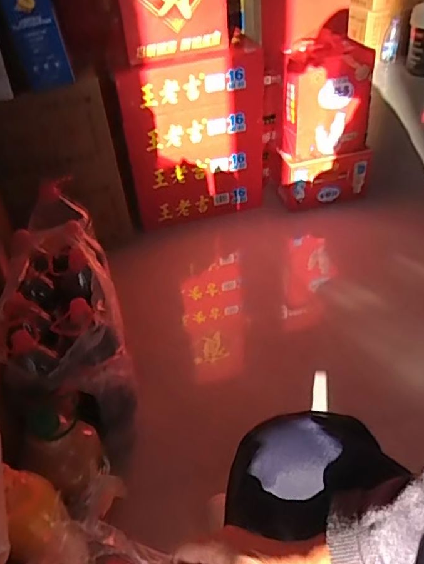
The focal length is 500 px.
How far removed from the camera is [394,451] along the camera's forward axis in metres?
1.00

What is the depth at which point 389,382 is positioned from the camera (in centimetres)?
107.1

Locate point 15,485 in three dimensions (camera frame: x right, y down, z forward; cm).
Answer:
(-25.2, 26.2, 62.6)

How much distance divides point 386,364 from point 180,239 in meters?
0.83

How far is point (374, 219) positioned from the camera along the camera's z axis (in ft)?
4.87

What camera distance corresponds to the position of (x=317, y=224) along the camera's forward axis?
159.7cm

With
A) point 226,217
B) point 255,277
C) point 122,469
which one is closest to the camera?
point 122,469

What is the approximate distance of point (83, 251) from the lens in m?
0.98

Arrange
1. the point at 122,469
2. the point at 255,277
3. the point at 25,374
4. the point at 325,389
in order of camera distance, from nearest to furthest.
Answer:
1. the point at 25,374
2. the point at 122,469
3. the point at 325,389
4. the point at 255,277

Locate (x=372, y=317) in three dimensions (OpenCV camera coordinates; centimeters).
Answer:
(40.3, 9.1, 126.0)

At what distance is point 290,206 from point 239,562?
1410mm

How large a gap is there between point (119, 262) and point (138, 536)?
977mm

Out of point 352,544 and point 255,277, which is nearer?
point 352,544

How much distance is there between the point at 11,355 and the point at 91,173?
70.0cm

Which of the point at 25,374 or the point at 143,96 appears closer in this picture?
the point at 25,374

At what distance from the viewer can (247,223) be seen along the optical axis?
1.67m

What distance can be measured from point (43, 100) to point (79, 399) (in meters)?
0.76

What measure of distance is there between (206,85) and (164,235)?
19.78 inches

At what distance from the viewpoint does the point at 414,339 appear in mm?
1118

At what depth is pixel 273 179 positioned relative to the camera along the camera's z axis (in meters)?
1.78

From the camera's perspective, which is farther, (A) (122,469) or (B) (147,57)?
(B) (147,57)

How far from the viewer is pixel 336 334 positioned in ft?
3.98

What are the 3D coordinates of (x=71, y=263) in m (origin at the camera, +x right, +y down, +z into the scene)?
(-0.279, -0.036, 0.983)
